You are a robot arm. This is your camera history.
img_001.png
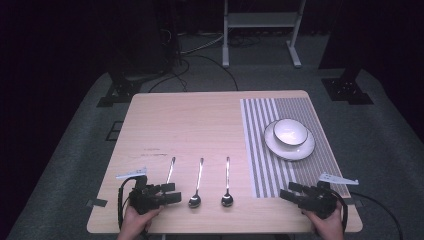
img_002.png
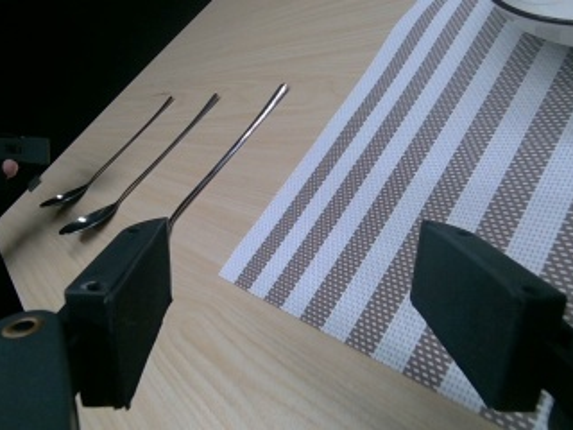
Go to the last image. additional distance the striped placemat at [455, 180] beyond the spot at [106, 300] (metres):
0.098
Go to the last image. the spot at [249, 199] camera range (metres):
0.225
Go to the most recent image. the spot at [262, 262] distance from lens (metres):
0.187
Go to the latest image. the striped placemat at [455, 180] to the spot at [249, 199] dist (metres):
0.110
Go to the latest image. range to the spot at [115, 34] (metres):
1.115
